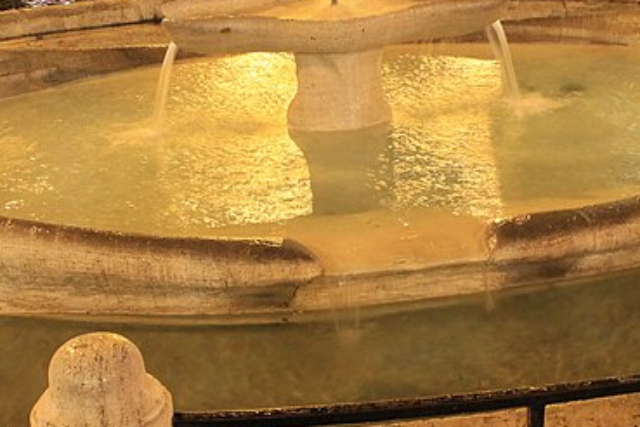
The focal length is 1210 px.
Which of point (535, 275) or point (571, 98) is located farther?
point (571, 98)

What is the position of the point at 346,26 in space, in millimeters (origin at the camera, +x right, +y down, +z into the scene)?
(142, -1009, 6591)

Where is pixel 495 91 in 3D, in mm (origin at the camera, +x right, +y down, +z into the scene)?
(1174, -818, 8133)

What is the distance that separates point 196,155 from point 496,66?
2.76m

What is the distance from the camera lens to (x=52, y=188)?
6.55 m

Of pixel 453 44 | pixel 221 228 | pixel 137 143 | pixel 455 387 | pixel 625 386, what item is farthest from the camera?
pixel 453 44

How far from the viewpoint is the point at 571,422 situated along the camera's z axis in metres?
3.98

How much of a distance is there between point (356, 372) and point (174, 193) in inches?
79.6

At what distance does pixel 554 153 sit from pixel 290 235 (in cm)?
204

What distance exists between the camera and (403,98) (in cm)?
818

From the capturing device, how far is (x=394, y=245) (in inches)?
200

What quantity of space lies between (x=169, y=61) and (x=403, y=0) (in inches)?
61.5

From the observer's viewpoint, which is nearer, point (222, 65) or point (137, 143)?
point (137, 143)

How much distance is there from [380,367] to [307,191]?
181 cm

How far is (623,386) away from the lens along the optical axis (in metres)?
3.30

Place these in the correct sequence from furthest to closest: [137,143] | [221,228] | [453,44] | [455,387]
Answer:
[453,44]
[137,143]
[221,228]
[455,387]

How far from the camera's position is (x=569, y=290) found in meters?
5.25

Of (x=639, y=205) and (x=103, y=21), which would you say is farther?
(x=103, y=21)

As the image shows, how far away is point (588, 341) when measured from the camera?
191 inches

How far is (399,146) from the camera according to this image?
23.2ft

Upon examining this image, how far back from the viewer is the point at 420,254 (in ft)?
16.5

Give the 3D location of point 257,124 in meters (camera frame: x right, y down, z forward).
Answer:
(-0.40, -0.57, 7.73)

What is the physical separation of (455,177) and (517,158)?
464mm
